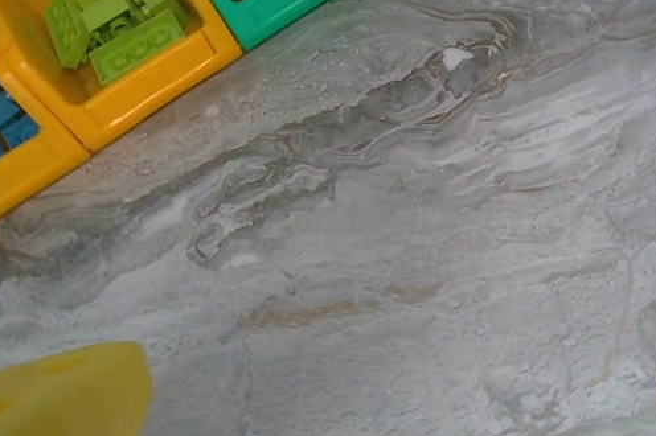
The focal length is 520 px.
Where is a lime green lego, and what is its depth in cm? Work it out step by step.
Location: (123, 53)
Opposite edges: (95, 70), (178, 22)
Size in the image = √((178 − 95)² + (70 − 22)²) = 96 px
Real size ≈ 6.5 cm
Depth = focal length × real size / size in the image = 520 × 6.5 / 96 = 35.2 cm
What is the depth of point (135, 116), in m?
0.344
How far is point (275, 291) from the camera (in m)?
0.319
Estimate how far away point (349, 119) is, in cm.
36.2
